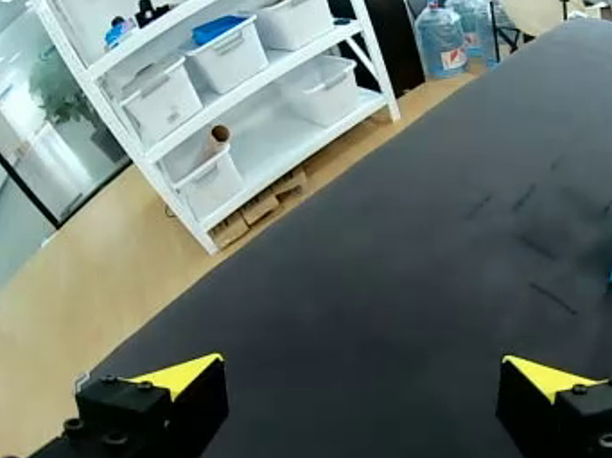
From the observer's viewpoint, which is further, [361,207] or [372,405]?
[361,207]

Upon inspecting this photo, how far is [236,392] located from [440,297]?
0.215m

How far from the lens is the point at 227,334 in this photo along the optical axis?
1.292ft

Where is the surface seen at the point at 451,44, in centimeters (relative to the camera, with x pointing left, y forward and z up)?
(-78.3, 181.6, 104.1)

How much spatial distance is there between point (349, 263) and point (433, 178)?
0.145 meters

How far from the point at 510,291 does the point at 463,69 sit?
204.0 cm

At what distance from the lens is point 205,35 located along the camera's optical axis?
1.373 metres

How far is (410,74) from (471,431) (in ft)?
6.765

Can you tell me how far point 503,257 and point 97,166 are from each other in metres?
3.196

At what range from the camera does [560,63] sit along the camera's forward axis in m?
0.487

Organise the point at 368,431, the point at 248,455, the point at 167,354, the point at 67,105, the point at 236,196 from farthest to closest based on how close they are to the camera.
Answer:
1. the point at 67,105
2. the point at 236,196
3. the point at 167,354
4. the point at 248,455
5. the point at 368,431

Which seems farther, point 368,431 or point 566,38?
point 566,38

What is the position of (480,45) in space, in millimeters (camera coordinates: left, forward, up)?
(-979, 1838, 1074)

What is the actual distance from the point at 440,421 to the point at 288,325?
0.579 feet

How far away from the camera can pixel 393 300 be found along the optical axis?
33.9 cm

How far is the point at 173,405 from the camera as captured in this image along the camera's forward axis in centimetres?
8.1

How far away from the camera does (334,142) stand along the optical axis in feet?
6.229

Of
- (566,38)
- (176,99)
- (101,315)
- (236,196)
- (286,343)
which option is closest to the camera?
(286,343)

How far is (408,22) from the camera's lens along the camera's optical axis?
1783 millimetres

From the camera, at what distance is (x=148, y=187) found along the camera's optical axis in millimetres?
2481

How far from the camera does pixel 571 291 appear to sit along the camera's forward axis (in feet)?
0.865

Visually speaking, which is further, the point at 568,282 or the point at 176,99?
the point at 176,99

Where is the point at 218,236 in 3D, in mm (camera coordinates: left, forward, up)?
(410, 1725, -34)
